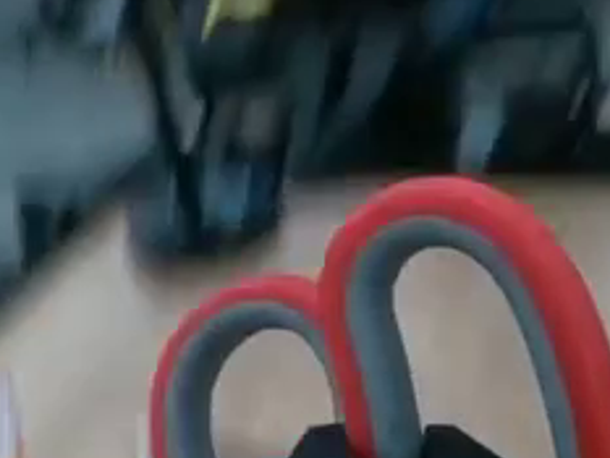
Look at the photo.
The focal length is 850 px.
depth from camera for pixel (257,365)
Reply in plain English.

About 20.6 inches.

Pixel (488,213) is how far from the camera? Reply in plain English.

3.8 inches or so.

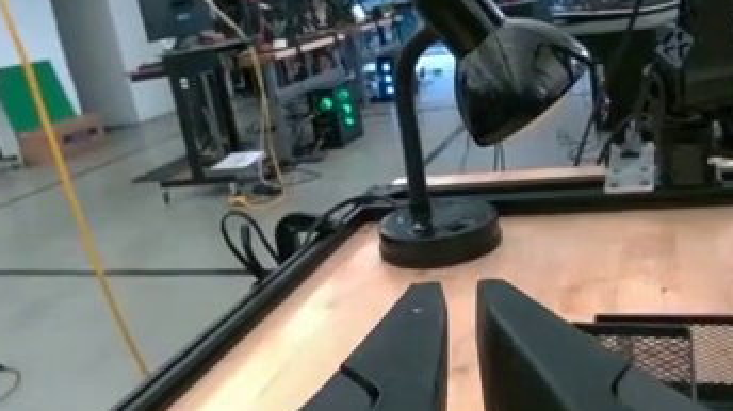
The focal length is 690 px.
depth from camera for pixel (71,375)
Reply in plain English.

About 99.2 inches.

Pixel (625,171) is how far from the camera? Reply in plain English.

30.3 inches or so.

